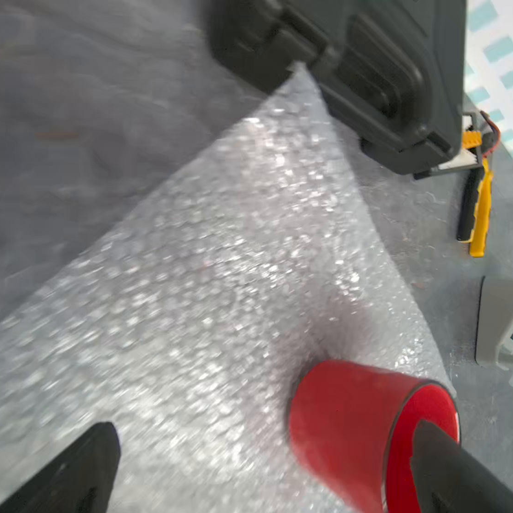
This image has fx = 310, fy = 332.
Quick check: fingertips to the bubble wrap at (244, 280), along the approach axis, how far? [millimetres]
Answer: 121 millimetres
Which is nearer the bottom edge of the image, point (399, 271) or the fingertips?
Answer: the fingertips
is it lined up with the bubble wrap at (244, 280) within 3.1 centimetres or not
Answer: yes
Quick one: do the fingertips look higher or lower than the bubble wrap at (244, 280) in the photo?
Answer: lower
